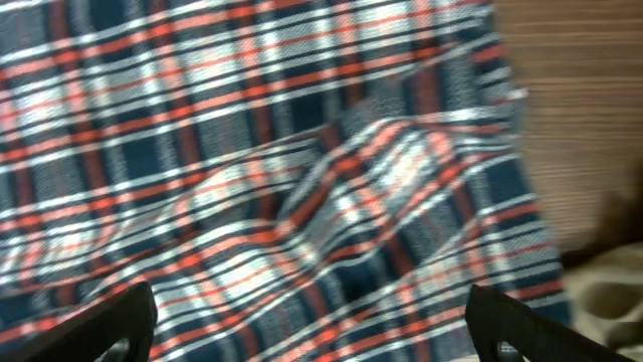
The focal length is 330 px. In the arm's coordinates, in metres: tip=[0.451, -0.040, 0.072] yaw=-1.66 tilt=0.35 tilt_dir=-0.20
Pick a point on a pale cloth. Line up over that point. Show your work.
Pale cloth: at (603, 292)
Where the gripper would land: (312, 233)
Offset right in the image ≈ 0.148 m
Offset up in the image ≈ -0.027 m
Image right, in the arm's axes = (cos(yaw), sin(yaw)) = (cos(-1.66), sin(-1.66)) = (-0.089, -0.996)
Image up, in the arm's axes = (-sin(yaw), cos(yaw)) = (0.996, -0.089)
Move = offset right × image right + offset up × image up = 0.148 × (-0.089, -0.996) + (-0.027) × (0.996, -0.089) = (-0.040, -0.145) m
New position = tip + move = (0.451, -0.040) + (-0.040, -0.145) = (0.411, -0.185) m
Length of the move = √((-0.040)² + (-0.145)²) = 0.150 m
Lined up already (within 0.02 m)? 0.150 ≥ 0.02, so no
